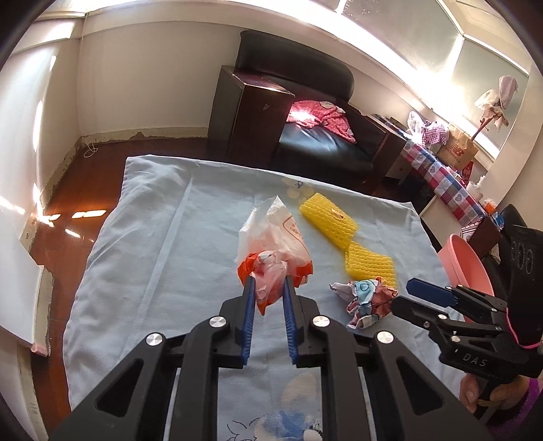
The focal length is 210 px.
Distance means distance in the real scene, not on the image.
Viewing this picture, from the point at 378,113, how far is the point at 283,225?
2007 mm

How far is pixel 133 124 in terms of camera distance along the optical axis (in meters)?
1.040

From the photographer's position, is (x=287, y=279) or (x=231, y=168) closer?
(x=287, y=279)

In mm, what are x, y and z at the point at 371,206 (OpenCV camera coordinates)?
(176, -42, 333)

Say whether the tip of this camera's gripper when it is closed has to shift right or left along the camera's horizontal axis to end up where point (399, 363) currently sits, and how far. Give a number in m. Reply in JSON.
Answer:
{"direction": "right", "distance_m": 0.045}

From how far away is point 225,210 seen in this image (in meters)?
0.242

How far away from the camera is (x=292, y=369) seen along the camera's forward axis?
14.6cm

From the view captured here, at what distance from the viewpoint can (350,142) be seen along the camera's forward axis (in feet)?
3.285

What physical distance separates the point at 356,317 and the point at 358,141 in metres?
1.096

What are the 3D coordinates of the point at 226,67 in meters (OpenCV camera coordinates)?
(-0.244, -0.906, 0.883)

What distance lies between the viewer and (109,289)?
0.436 feet

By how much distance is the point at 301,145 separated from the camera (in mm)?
774

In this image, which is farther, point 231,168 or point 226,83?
point 226,83

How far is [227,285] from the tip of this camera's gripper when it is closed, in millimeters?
66

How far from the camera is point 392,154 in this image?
917mm

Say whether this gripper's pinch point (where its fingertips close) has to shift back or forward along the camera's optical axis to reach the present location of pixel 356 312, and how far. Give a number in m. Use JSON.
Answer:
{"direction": "forward", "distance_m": 0.047}

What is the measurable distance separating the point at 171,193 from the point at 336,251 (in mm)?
213

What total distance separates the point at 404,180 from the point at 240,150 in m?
1.875

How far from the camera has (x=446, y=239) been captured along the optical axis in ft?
3.743

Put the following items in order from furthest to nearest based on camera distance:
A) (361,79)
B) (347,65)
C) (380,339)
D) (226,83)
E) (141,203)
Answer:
(361,79), (347,65), (226,83), (141,203), (380,339)

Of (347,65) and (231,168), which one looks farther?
(347,65)

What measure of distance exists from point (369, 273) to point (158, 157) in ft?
1.016

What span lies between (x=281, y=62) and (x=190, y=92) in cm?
58.0

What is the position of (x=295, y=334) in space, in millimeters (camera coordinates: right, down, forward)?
(10, 40, 73)

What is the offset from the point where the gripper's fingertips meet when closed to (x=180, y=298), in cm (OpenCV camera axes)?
(-7.6, 2.3, 3.0)

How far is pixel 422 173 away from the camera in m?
1.242

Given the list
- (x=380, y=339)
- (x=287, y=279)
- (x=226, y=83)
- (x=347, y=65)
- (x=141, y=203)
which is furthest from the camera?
(x=347, y=65)
